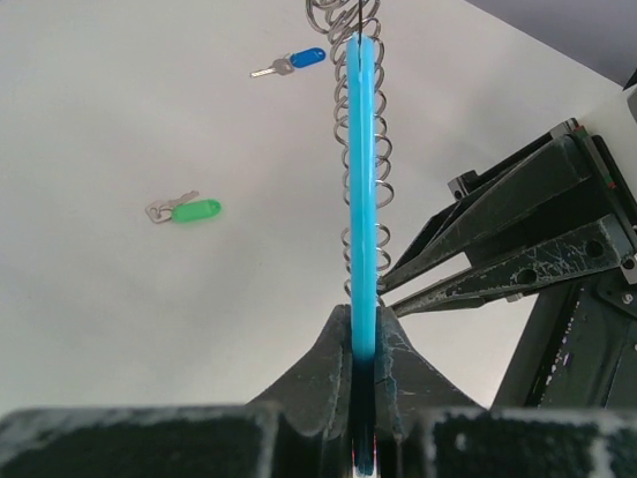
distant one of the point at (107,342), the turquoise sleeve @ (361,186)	The point at (107,342).
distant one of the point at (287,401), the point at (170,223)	The point at (170,223).
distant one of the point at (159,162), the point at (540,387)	The point at (159,162).
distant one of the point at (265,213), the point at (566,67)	The point at (566,67).
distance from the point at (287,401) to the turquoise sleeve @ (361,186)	4.4 cm.
